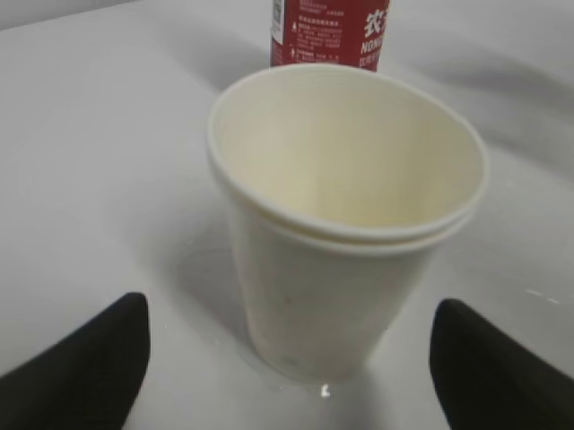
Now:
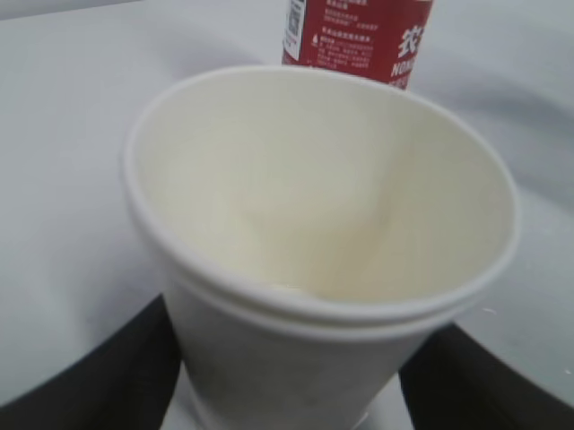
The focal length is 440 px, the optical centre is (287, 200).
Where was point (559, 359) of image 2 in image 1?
[497, 274]
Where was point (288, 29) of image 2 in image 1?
[273, 19]
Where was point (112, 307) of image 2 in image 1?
[142, 246]
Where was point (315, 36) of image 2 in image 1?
[294, 23]
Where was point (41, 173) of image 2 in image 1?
[77, 151]
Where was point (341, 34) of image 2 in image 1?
[314, 21]
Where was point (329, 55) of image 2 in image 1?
[307, 38]
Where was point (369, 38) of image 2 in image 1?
[337, 23]
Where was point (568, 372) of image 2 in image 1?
[503, 283]
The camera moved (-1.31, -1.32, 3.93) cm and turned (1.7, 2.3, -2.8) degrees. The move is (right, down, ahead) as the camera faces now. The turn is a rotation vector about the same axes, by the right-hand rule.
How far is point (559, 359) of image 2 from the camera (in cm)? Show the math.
Same point in image 1: (497, 274)
Lens distortion: small
Without the rotation = (497, 274) rotated by (-1.7, -2.3, 2.8) degrees = (473, 296)
Disparity in x = 473 - 559 = -86 px
Pixels from centre = 473 - 287 = 186 px
Depth = (focal length * move right - pixels from centre * move ahead) / disparity = (440 * (-1.31) - 186 * 3.93) / (-86) = (-576.4 - 730.98) / (-86) = -1307.38 / (-86) = 15.2 cm
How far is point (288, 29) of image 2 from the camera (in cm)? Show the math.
Same point in image 1: (273, 19)
Lens distortion: small
Without the rotation = (273, 19) rotated by (-1.7, -2.3, 2.8) degrees = (264, 33)
Disparity in x = 264 - 288 = -24 px
Pixels from centre = 264 - 287 = -23 px
Depth = (focal length * move right - pixels from centre * move ahead) / disparity = (440 * (-1.31) - (-23) * 3.93) / (-24) = (-576.4 - (-90.39)) / (-24) = -486.01 / (-24) = 20.3 cm
